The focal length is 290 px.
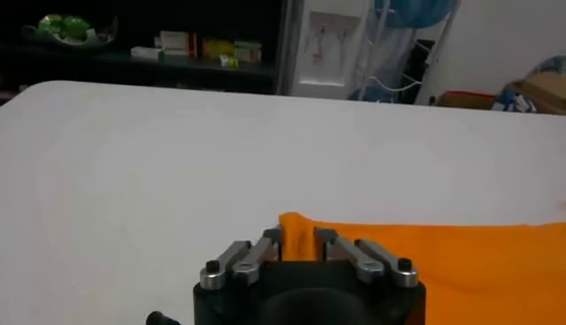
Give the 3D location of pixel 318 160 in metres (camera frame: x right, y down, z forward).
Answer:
(0.037, -0.005, 0.322)

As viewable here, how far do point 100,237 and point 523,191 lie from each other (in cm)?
42.0

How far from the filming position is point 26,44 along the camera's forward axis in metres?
1.31

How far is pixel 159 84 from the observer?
1.64m

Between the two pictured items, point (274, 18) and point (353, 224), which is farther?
point (274, 18)

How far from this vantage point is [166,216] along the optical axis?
0.760 feet

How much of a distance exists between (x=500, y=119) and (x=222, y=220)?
50.0 cm

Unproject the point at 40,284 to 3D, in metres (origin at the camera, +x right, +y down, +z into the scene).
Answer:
(-0.151, 0.073, 0.177)

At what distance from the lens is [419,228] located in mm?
255

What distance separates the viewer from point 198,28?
5.111 ft

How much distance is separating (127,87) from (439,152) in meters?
0.43

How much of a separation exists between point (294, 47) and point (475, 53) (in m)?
1.27

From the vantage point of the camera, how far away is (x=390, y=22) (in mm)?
1478

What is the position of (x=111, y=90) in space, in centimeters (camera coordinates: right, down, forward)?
(-23.7, -10.2, 39.2)

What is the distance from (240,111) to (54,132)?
20.6 cm

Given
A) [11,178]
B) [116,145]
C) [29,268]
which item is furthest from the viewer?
[116,145]

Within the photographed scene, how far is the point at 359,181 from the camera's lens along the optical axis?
0.989ft

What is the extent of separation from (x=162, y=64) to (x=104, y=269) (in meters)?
1.41

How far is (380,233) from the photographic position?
0.803 feet

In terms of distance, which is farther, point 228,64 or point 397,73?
point 397,73

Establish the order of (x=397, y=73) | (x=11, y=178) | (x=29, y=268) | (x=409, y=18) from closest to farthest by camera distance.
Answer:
(x=29, y=268) → (x=11, y=178) → (x=409, y=18) → (x=397, y=73)

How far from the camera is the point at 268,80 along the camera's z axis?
1511 mm

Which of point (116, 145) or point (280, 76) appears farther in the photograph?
point (280, 76)
